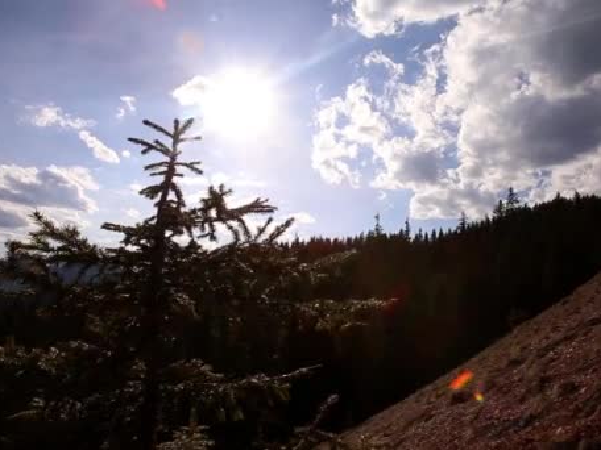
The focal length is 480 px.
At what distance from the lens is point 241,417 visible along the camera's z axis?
541 cm

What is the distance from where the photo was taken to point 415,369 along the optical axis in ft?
245

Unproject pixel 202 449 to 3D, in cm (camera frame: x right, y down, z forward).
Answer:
(-110, 253, 537)

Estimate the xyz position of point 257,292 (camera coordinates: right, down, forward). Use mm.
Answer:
(-537, 852, 5972)

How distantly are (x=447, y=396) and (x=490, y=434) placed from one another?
7.67m

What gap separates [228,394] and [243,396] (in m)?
0.17

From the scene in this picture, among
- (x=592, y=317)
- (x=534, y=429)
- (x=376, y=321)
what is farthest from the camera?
(x=376, y=321)

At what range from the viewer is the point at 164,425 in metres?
5.83

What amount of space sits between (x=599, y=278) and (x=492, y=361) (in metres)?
6.90

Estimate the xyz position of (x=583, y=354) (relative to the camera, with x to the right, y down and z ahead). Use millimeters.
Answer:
(7843, 3605, 13045)

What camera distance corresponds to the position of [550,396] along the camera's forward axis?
38.3ft

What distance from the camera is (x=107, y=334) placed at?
5.96m

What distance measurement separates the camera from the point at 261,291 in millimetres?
6014

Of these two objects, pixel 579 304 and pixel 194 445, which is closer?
pixel 194 445

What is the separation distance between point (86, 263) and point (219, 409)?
7.59 ft

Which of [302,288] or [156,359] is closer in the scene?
[156,359]

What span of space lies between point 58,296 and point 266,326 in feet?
7.95

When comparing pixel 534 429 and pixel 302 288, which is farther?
pixel 534 429

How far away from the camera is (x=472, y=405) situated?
1549cm

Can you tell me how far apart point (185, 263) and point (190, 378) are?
4.60 ft

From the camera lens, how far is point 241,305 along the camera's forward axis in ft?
19.3

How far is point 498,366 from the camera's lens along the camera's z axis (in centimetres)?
1866

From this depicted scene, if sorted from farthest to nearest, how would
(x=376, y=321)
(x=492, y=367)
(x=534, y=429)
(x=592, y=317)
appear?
1. (x=376, y=321)
2. (x=492, y=367)
3. (x=592, y=317)
4. (x=534, y=429)
